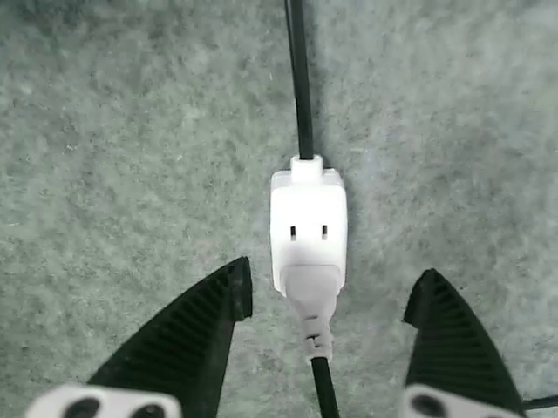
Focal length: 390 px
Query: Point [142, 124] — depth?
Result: 15.2 cm
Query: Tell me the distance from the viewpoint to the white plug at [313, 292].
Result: 15.3 cm
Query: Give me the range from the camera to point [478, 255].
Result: 17.9 cm
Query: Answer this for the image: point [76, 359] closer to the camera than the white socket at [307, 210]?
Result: no
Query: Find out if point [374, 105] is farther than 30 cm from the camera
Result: no
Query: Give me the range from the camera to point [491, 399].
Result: 7.7 cm
